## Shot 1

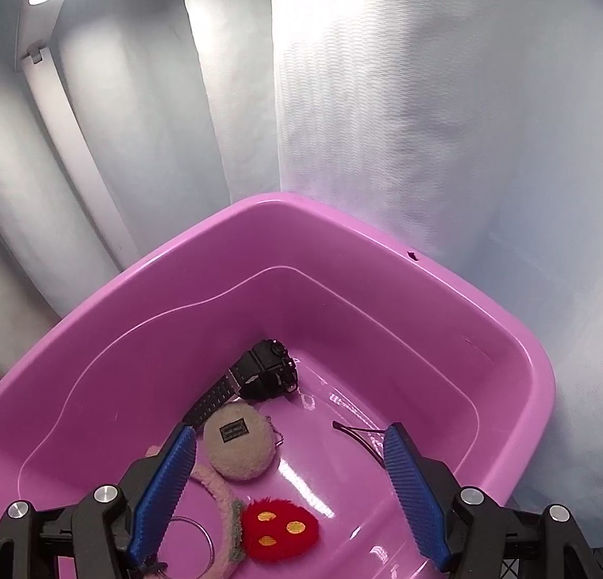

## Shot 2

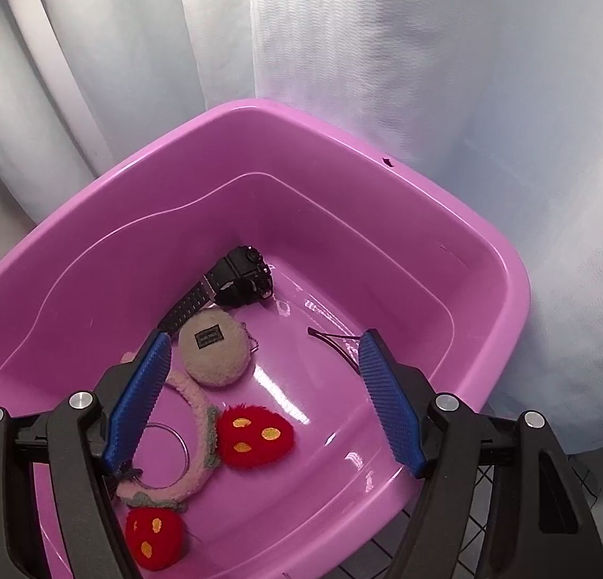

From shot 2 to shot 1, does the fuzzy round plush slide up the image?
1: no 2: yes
1
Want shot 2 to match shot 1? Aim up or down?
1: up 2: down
1
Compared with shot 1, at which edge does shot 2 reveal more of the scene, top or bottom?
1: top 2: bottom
2
